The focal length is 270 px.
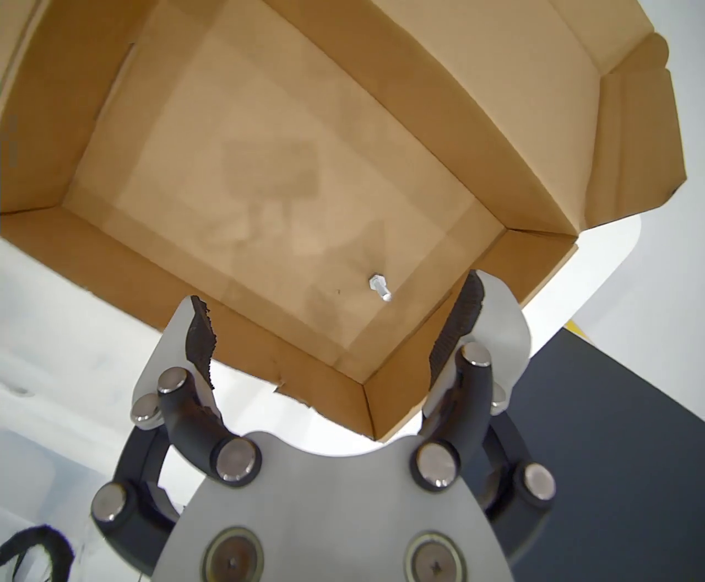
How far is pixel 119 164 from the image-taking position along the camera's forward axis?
0.189m

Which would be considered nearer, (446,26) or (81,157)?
(446,26)

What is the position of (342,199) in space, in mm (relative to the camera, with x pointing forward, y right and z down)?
(208, 4, -65)

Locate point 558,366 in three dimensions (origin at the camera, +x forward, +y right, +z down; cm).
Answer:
(75.6, 68.6, 26.1)

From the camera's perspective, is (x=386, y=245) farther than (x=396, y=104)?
Yes

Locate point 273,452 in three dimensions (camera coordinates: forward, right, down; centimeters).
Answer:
(5.9, -1.4, 3.9)

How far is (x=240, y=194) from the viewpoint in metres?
0.203

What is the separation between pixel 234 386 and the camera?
26.7cm

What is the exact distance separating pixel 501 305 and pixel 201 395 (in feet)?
0.336

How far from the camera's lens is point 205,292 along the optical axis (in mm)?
225

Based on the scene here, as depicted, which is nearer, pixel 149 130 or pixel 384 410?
pixel 149 130

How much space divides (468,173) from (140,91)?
9.44 inches

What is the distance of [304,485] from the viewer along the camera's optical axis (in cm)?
5.4

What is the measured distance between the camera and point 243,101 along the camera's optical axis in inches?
7.16

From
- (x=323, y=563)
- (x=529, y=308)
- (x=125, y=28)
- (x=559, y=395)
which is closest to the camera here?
(x=323, y=563)

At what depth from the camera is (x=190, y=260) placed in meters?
0.216

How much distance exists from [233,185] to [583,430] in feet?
3.101

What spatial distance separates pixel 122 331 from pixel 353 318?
208 millimetres

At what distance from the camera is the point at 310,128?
0.190 m

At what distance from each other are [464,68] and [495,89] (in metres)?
0.024

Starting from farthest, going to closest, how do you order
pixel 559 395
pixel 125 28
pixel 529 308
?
pixel 559 395 > pixel 529 308 > pixel 125 28

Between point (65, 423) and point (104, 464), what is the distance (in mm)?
70

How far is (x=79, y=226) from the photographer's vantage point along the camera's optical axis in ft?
0.625
